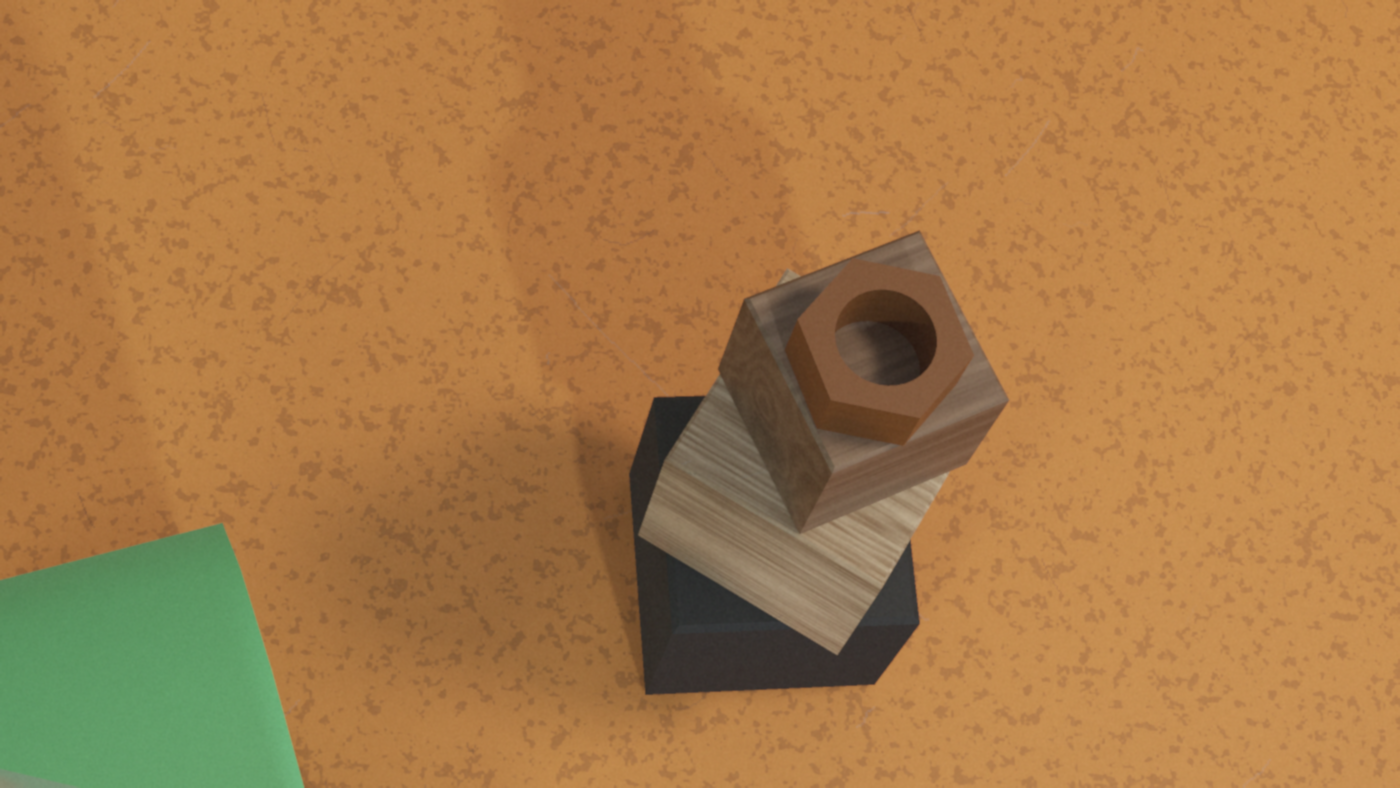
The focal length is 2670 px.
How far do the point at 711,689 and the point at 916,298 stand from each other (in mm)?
142

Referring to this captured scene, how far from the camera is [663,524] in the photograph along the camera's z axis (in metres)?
0.503

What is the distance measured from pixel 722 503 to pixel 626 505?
0.094 metres

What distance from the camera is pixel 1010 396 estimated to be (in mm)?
590

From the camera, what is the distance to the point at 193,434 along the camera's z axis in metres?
0.562

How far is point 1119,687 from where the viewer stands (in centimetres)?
56.9

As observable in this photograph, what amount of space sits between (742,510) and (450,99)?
163 millimetres

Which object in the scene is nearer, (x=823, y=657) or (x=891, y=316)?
(x=891, y=316)

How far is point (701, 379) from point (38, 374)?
0.141 m

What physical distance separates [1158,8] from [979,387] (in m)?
0.211

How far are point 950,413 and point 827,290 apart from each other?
3.1cm

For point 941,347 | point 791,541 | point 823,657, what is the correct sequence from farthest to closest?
point 823,657 → point 791,541 → point 941,347

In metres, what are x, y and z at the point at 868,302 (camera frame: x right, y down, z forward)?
(0.028, -0.015, 0.444)

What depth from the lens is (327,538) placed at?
0.558m

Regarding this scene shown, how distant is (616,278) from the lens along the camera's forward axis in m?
0.588

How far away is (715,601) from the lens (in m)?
0.513

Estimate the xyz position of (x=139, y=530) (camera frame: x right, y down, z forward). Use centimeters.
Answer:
(-11.6, 2.8, 55.3)

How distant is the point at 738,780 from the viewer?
1.808ft

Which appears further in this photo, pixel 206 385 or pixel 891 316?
pixel 206 385

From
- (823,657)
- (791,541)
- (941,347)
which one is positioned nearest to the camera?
(941,347)

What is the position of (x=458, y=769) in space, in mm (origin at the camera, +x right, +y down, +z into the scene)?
(-49, 76, 544)

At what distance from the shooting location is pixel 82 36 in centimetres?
59.2
